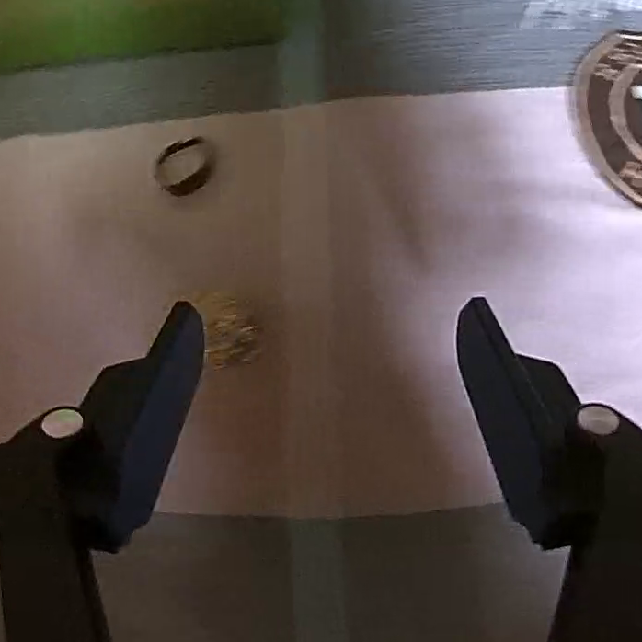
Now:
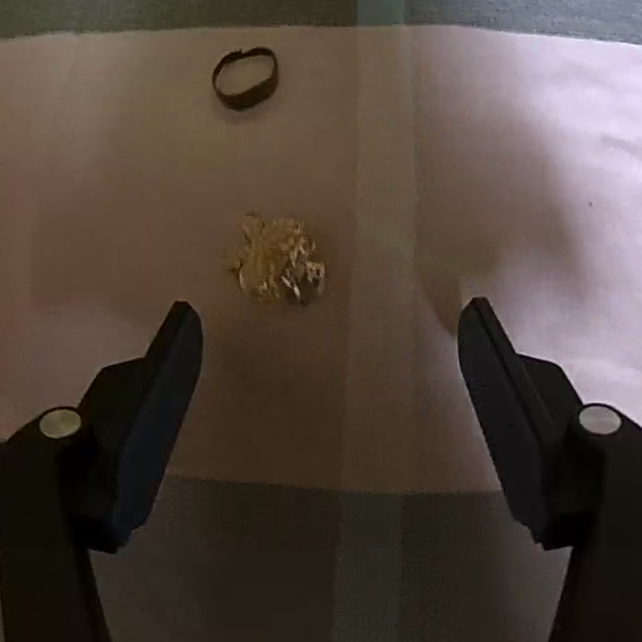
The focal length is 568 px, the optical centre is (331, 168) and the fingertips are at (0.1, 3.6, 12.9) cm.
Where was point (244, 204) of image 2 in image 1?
[189, 277]
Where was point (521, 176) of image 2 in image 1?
[436, 228]
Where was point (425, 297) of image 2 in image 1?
[353, 349]
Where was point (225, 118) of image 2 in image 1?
[170, 203]
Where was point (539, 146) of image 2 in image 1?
[452, 199]
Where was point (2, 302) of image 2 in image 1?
out of view
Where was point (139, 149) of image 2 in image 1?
[99, 236]
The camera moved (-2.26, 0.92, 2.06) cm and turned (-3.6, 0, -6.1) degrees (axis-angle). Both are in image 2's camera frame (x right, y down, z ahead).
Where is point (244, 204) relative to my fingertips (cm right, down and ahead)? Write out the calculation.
In image 1: (189, 277)
Lens distortion: small
With the camera's turn undone = (189, 277) rotated by (3.6, 0, 6.1) degrees = (182, 225)
Shift in x = 182 - 244 = -62 px
Pixels from centre = 182 - 331 = -149 px
Depth = (focal length * move right - pixels from centre * move ahead) / shift = (568 * (-2.26) - (-149) * 2.06) / (-62) = (-1283.68 - (-306.94)) / (-62) = -976.74 / (-62) = 15.8 cm
Right of the camera = (x - centre x) * depth / focal length = (244 - 331) * 15.8 / 568 = -2.4 cm
Down from the camera = (y - centre y) * depth / focal length = (204 - 168) * 15.8 / 568 = 1.0 cm
From the fingertips = (right, down, depth) - fingertips = (-2.4, 1.0, 15.8) - (0.1, 3.6, 12.9) = (-2.5, -2.6, 2.9) cm
Between the fingers? no
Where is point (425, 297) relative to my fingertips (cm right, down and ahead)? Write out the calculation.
In image 1: (353, 349)
Lens distortion: small
With the camera's turn undone = (353, 349) rotated by (3.6, 0, 6.1) degrees = (335, 312)
Shift in x = 335 - 425 = -90 px
Pixels from centre = 335 - 331 = 4 px
Depth = (focal length * move right - pixels from centre * move ahead) / shift = (568 * (-2.26) - 4 * 2.06) / (-90) = (-1283.68 - 8.24) / (-90) = -1291.92 / (-90) = 14.4 cm
Right of the camera = (x - centre x) * depth / focal length = (425 - 331) * 14.4 / 568 = 2.4 cm
Down from the camera = (y - centre y) * depth / focal length = (297 - 168) * 14.4 / 568 = 3.3 cm
From the fingertips = (right, down, depth) - fingertips = (2.4, 3.3, 14.4) - (0.1, 3.6, 12.9) = (2.3, -0.3, 1.5) cm
Between the fingers? maybe
